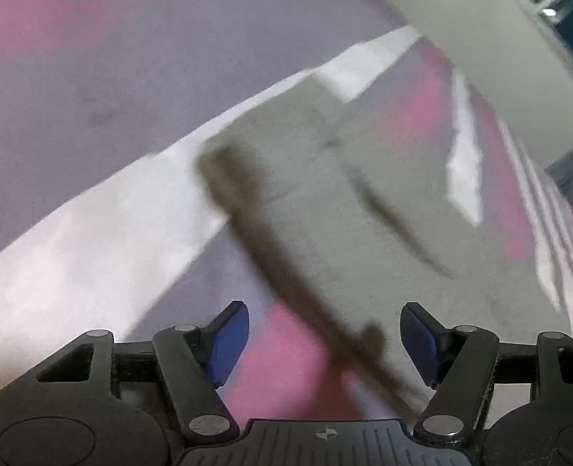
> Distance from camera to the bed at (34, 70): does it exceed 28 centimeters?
No.
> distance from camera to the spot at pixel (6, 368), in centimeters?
9.7 centimeters.
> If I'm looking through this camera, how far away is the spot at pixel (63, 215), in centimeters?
13.8 centimeters.
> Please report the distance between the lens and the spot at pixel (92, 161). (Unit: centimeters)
16.0 centimeters.
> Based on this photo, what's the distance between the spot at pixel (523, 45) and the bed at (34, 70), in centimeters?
205.0 centimeters.
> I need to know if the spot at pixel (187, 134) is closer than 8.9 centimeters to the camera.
No.
